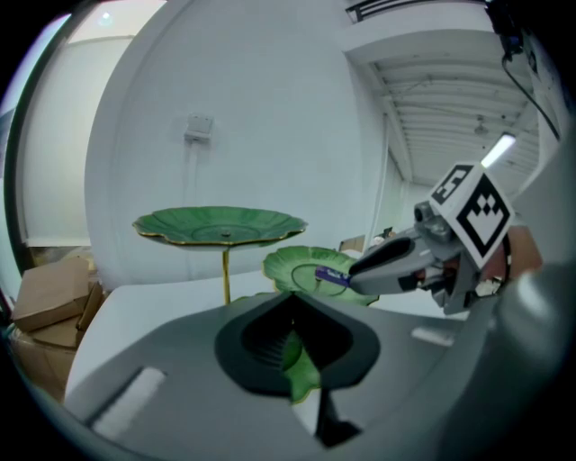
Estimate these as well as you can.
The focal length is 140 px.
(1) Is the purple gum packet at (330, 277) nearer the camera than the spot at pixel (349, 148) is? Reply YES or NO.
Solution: YES
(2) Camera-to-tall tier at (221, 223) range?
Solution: ~7.3 inches
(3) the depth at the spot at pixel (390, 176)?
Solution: ~99.8 inches
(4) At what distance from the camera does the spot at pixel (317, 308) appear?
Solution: ~2.9 inches
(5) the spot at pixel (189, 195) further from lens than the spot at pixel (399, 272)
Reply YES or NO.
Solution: YES
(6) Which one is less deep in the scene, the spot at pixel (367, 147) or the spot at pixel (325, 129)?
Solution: the spot at pixel (325, 129)
